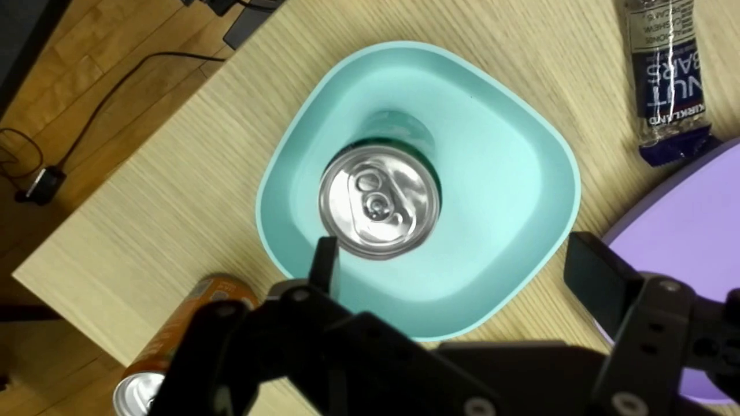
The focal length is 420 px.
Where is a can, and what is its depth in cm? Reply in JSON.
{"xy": [378, 189], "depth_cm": 17.8}
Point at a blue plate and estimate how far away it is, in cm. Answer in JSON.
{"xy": [435, 289], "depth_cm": 32.9}
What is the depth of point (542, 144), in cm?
26.7
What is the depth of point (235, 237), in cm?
32.3
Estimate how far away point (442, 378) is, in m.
0.077
